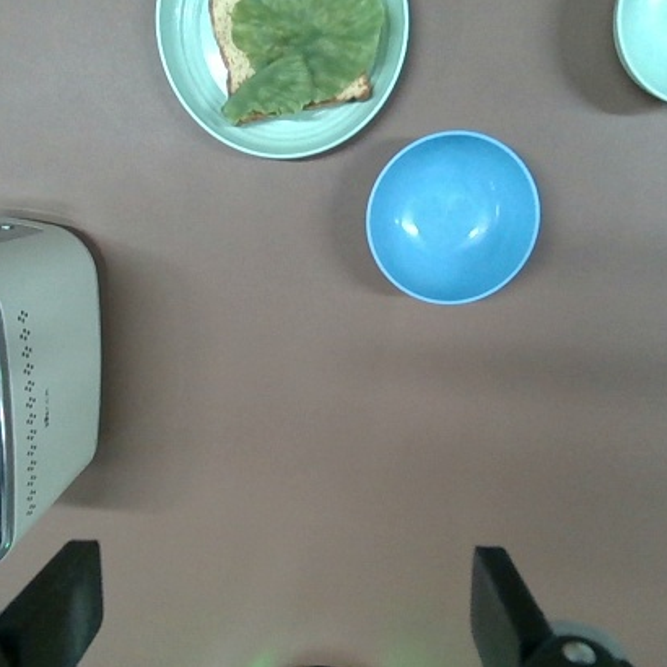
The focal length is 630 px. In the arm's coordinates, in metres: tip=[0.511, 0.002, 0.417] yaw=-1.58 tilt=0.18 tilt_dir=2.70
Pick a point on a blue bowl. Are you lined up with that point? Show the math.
Blue bowl: pixel (454, 204)
Where the gripper would land: (351, 293)
Error right in the picture: about 0.087 m
Error up in the picture: about 0.080 m
Picture right, in the arm's axes = (cos(yaw), sin(yaw)) = (cos(-1.58), sin(-1.58)) = (-0.009, -1.000)
Picture up, in the arm's axes = (-sin(yaw), cos(yaw)) = (1.000, -0.009)
Move = error right * picture right + error up * picture up = 0.087 * (-0.009, -1.000) + 0.080 * (1.000, -0.009) = (0.079, -0.088) m
Goal = tip + move = (0.511, 0.002) + (0.079, -0.088) = (0.590, -0.086) m
Distance to move = sqrt(0.079^2 + (-0.088)^2) = 0.118 m
Lined up (within 0.02 m)? 0.118 >= 0.02, so no
